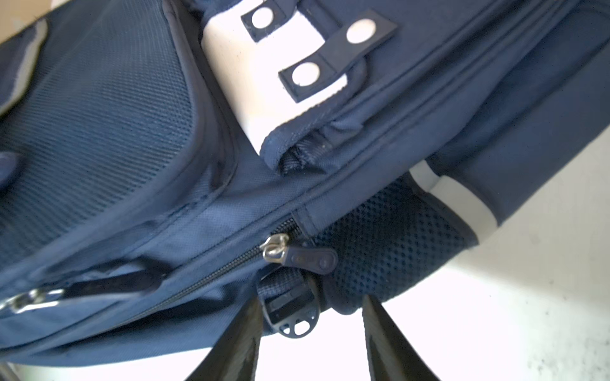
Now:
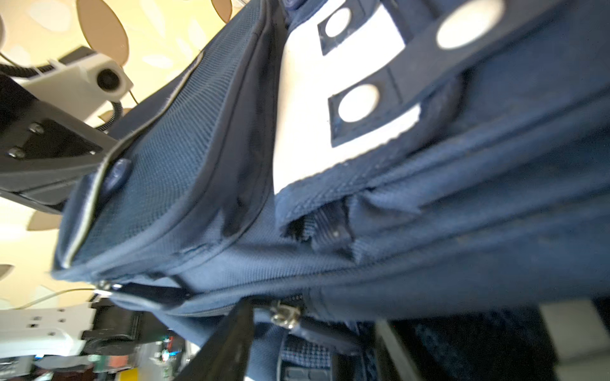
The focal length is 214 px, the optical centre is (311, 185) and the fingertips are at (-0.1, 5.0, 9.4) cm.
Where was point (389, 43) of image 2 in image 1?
[312, 39]
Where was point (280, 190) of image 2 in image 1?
[267, 134]
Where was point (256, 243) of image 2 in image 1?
[242, 189]
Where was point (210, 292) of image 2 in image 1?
[193, 259]
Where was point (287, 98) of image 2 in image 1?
[233, 73]
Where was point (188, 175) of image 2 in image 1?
[174, 139]
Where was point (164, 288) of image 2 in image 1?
[128, 275]
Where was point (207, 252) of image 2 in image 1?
[192, 211]
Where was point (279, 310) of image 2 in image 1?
[271, 241]
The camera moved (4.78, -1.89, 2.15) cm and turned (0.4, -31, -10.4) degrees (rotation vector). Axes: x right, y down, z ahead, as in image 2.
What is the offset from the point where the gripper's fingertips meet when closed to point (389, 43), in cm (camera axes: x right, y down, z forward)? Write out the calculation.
Match in image 1: (312, 39)
Lens distortion: small
Without the rotation = (312, 39) rotated by (-0.4, 31, 10.4) degrees = (475, 26)
Parallax in x = 475 - 389 = 86 px
Pixels from centre = 475 - 311 = 164 px
Depth = (focal length * move right - pixels from centre * move ahead) / parallax = (214 * 4.78 - 164 * 2.15) / 86 = (1022.92 - 352.6) / 86 = 670.32 / 86 = 7.8 cm
Right of the camera ~ 2.8 cm
Down from the camera ~ -4.8 cm
Offset = (right, down, depth) - fingertips = (2.8, -4.8, 7.8) - (-0.1, 5.0, 9.4) = (2.9, -9.8, -1.6) cm
Would closing now pinch that exact spot? no
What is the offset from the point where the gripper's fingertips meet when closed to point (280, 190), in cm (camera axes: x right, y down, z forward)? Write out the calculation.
Match in image 1: (267, 134)
Lens distortion: small
Without the rotation = (267, 134) rotated by (-0.4, 31, 10.4) degrees = (396, 137)
Parallax in x = 396 - 280 = 116 px
Pixels from centre = 396 - 311 = 85 px
Depth = (focal length * move right - pixels from centre * move ahead) / parallax = (214 * 4.78 - 85 * 2.15) / 116 = (1022.92 - 182.75) / 116 = 840.17 / 116 = 7.2 cm
Right of the camera = (x - centre x) * depth / focal length = (280 - 311) * 7.2 / 214 = -1.0 cm
Down from the camera = (y - centre y) * depth / focal length = (190 - 185) * 7.2 / 214 = 0.2 cm
Offset = (right, down, depth) - fingertips = (-1.0, 0.2, 7.2) - (-0.1, 5.0, 9.4) = (-0.9, -4.8, -2.2) cm
Would closing now pinch that exact spot? no
